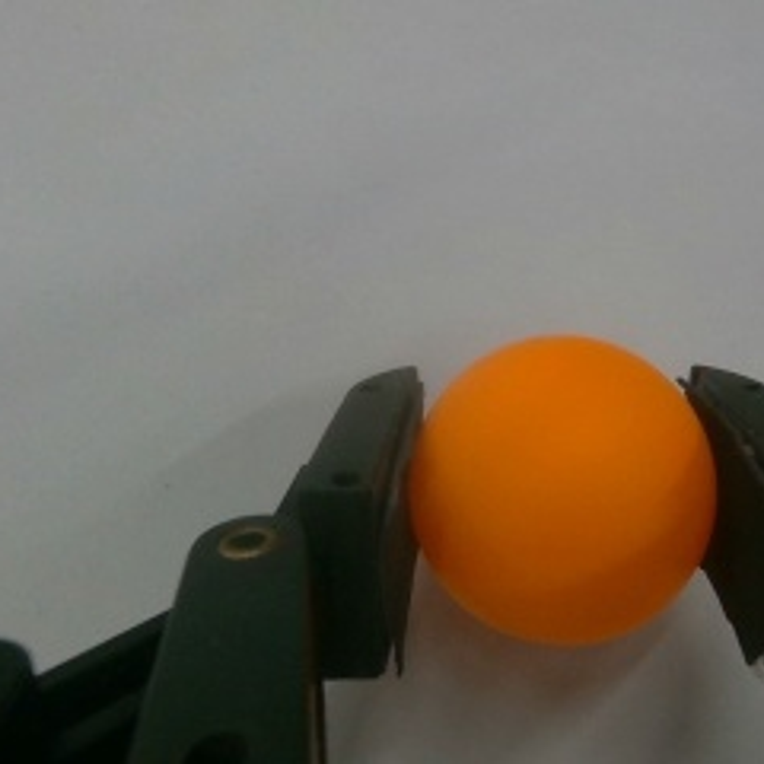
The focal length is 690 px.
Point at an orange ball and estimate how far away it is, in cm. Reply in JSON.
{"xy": [565, 475], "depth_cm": 6.6}
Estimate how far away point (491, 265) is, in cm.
14.7
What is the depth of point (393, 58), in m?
0.181
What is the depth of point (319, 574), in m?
0.070
